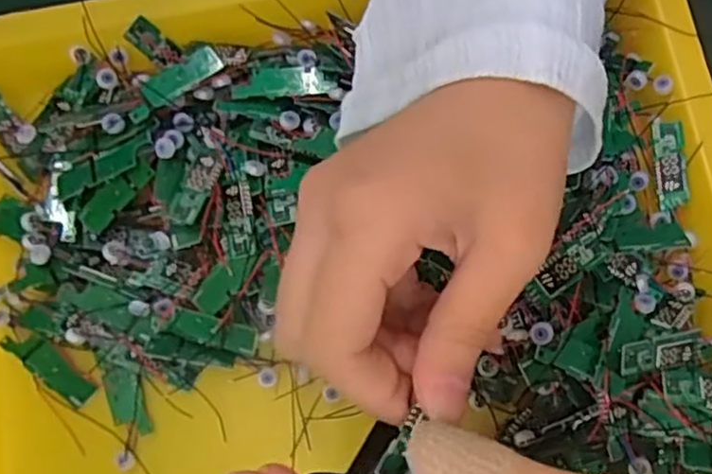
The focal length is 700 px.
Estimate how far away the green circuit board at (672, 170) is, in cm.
28.8
